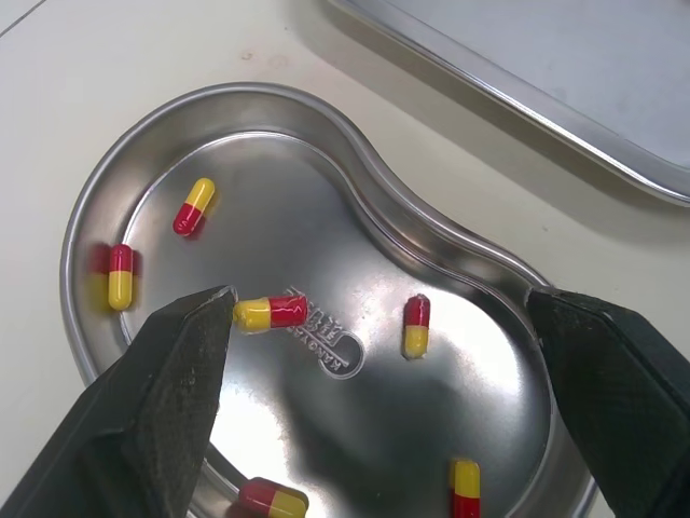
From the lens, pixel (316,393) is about 13.7 centimeters away.
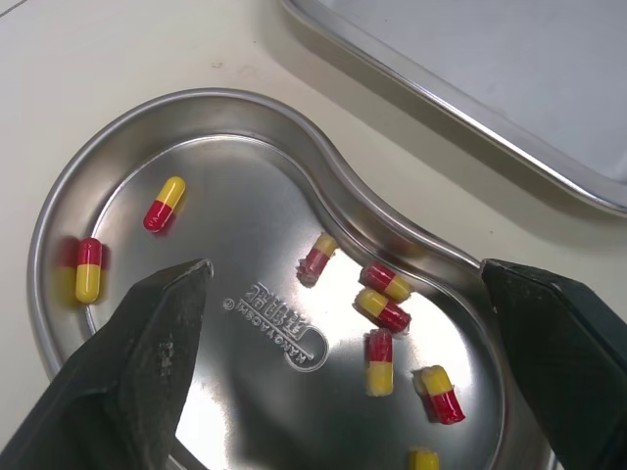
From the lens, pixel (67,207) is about 13.0 centimeters away.
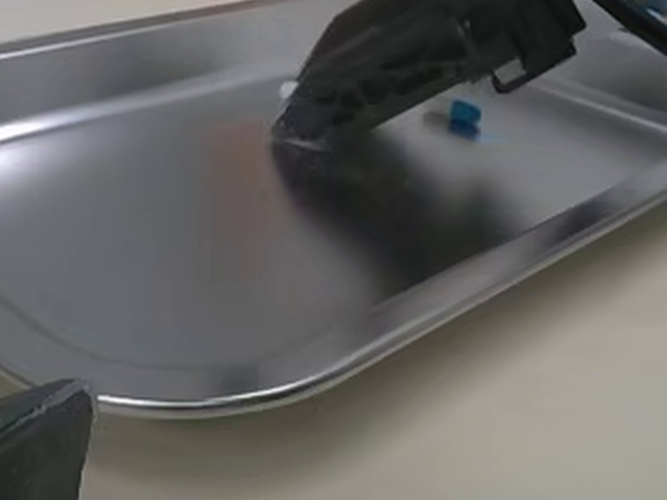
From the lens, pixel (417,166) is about 30.1 centimeters away.
